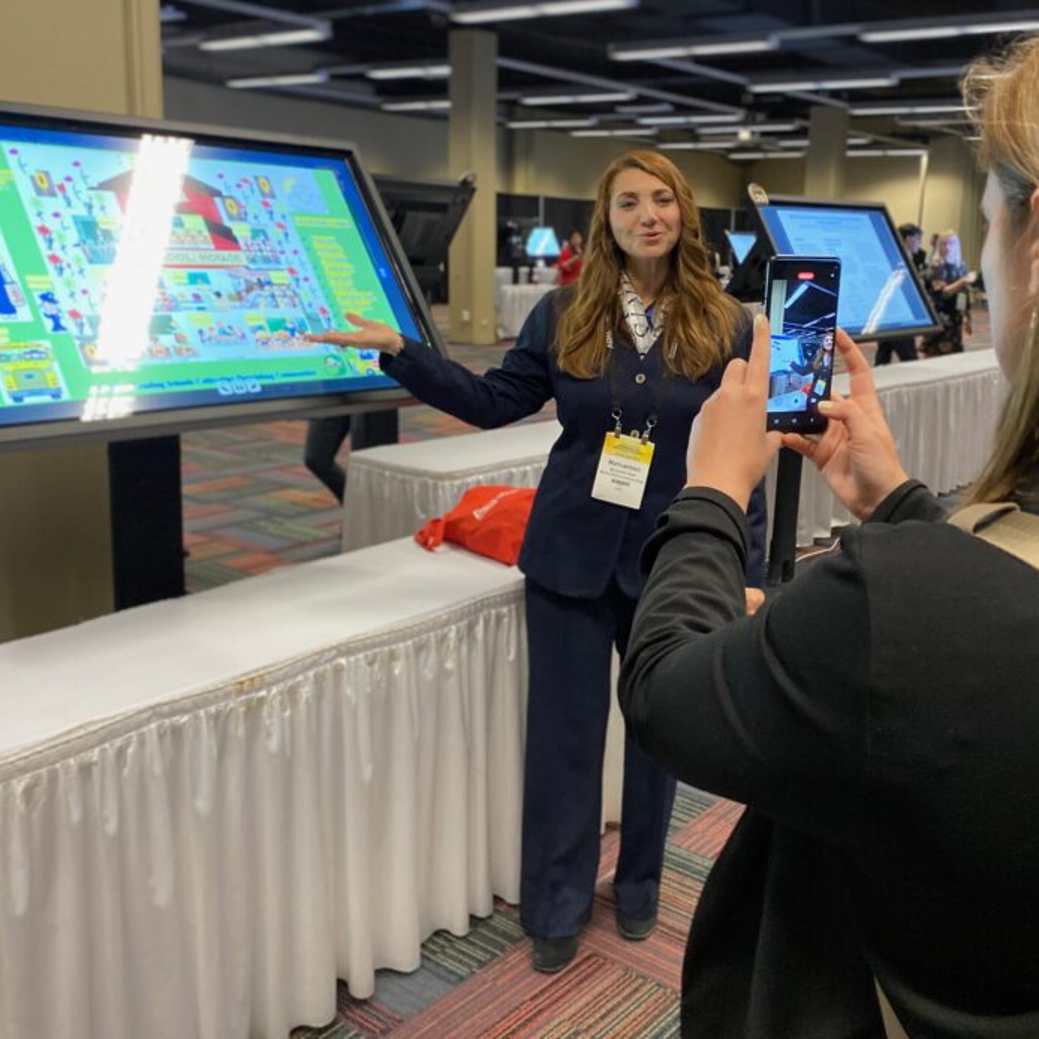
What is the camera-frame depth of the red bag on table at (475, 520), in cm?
216.0
